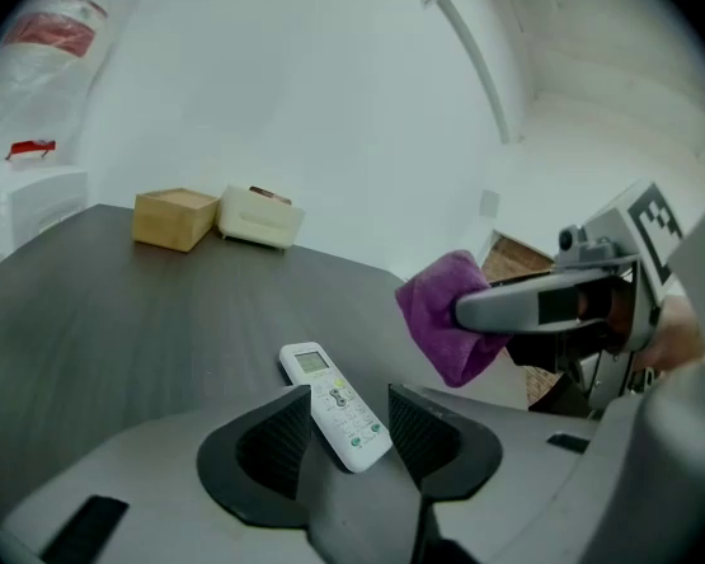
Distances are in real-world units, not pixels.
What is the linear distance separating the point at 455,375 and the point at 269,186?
0.637 m

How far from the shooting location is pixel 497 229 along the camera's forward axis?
4.513 feet

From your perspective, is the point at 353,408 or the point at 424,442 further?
the point at 353,408

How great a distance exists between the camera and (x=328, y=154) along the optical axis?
0.577 m

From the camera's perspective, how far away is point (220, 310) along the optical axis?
209 mm

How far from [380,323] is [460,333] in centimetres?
28.3

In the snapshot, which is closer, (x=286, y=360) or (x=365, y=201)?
(x=286, y=360)

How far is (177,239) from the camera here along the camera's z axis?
0.263m

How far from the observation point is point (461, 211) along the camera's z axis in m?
1.224

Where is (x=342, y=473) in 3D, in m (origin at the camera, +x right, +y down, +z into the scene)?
(-0.007, 0.145, 0.106)

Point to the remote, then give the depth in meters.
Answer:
[333, 404], 0.143 meters

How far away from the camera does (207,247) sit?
34.4 cm

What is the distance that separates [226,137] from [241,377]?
0.584 metres

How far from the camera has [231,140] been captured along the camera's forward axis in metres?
0.402

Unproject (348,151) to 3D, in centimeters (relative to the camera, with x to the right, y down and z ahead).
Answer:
(-1.1, -45.9, 61.0)

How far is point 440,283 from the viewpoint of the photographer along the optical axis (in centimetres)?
12.4

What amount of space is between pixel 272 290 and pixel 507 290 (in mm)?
317

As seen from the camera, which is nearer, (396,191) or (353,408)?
(353,408)
